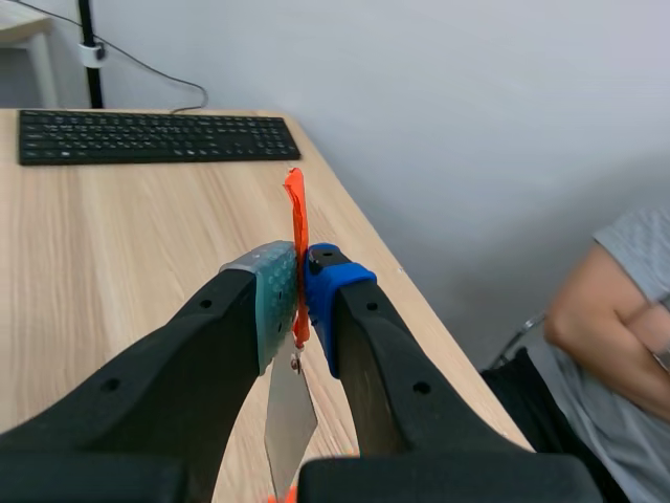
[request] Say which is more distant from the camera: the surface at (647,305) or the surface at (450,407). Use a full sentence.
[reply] Of the surface at (647,305) and the surface at (450,407), the more remote from the camera is the surface at (647,305).
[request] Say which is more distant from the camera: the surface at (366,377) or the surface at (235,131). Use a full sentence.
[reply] Of the surface at (366,377) and the surface at (235,131), the more remote from the camera is the surface at (235,131).
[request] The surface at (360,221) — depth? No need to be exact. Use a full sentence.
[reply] Relative to the camera, the surface at (360,221) sits at a depth of 668 mm.
